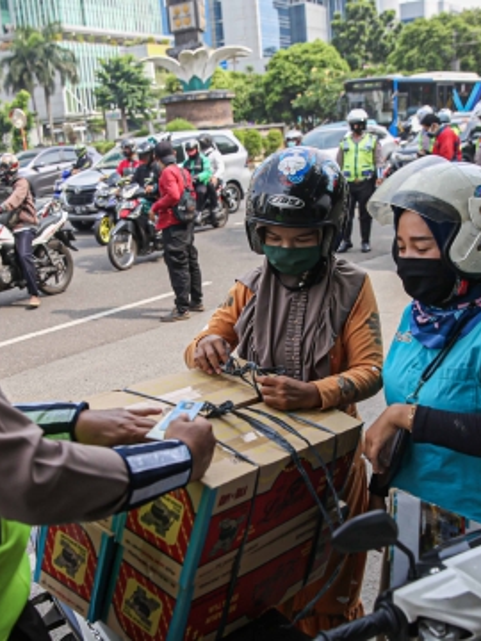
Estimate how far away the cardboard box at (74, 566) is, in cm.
187.6
